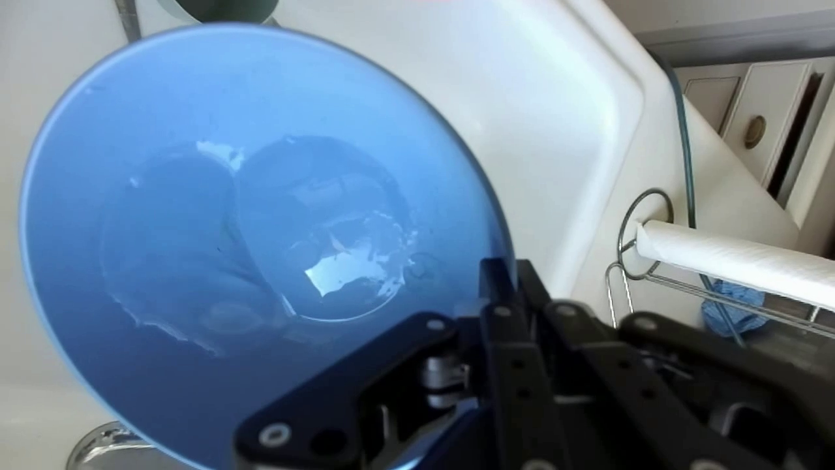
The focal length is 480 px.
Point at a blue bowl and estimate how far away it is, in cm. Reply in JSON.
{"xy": [262, 213], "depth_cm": 20.9}
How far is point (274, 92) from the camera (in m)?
0.173
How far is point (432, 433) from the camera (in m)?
0.117
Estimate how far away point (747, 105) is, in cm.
141.0
